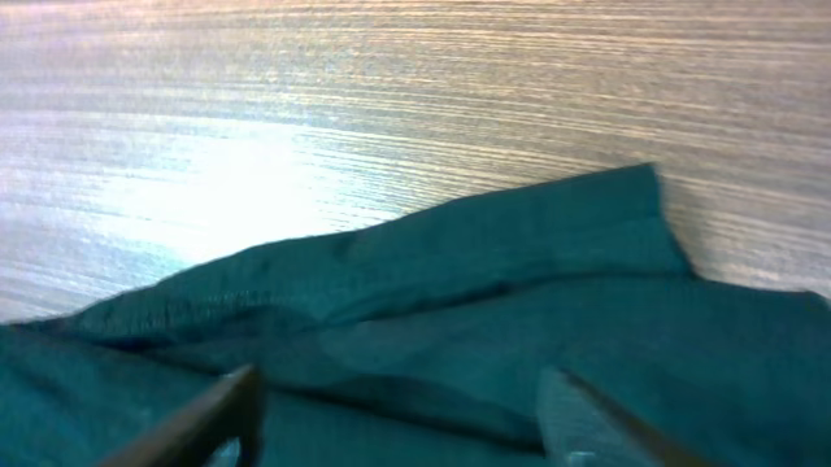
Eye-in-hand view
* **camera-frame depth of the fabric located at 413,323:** 188 mm
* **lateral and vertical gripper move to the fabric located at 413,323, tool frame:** right 1 mm, down 44 mm
